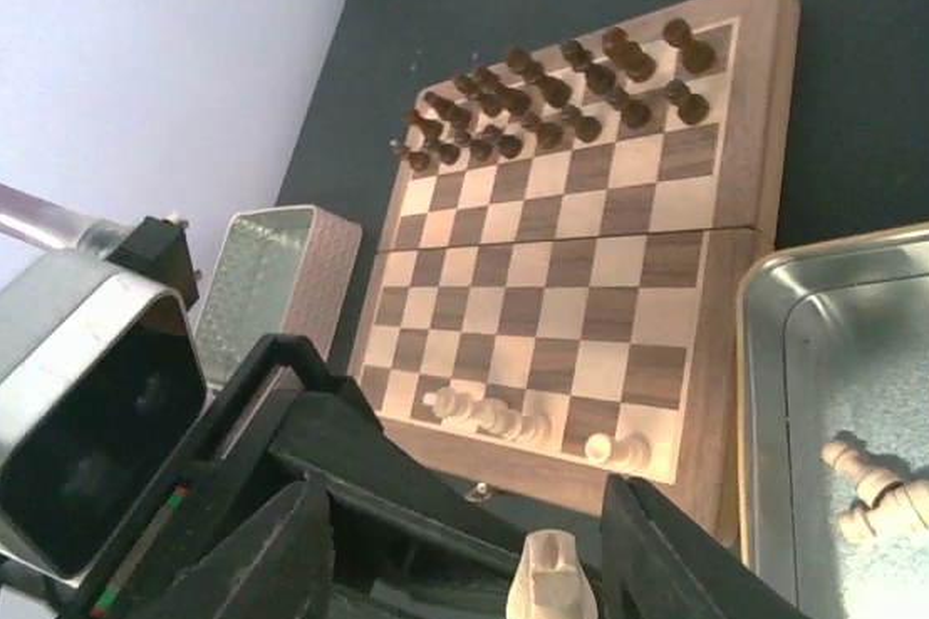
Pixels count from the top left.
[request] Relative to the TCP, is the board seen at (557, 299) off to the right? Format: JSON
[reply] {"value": true}
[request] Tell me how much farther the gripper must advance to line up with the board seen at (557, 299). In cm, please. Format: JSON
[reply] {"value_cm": 25.9}
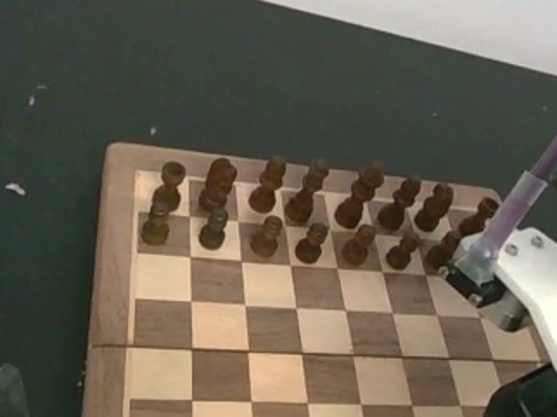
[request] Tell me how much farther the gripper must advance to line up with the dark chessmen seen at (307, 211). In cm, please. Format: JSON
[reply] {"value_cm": 30.9}
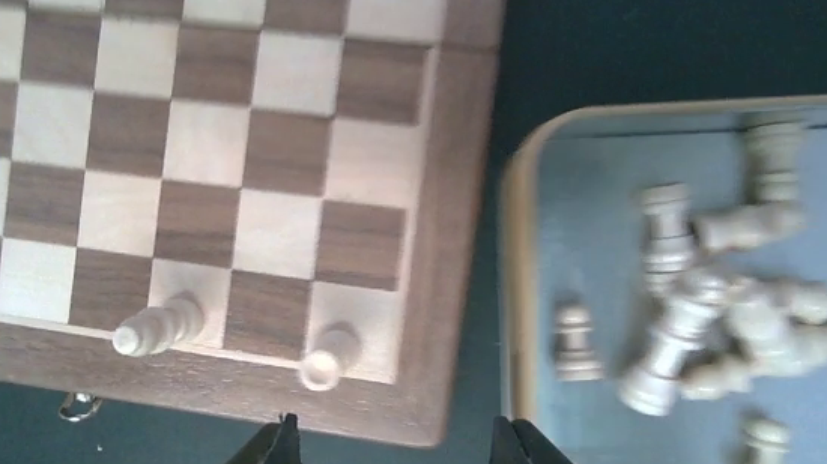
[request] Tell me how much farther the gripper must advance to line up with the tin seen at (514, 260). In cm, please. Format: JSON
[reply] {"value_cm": 10.0}
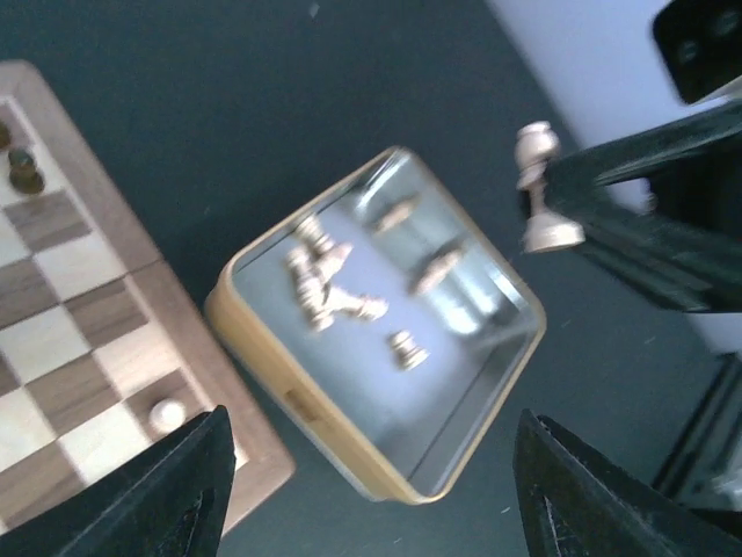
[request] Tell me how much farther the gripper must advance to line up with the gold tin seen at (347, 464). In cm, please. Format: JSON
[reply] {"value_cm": 13.2}
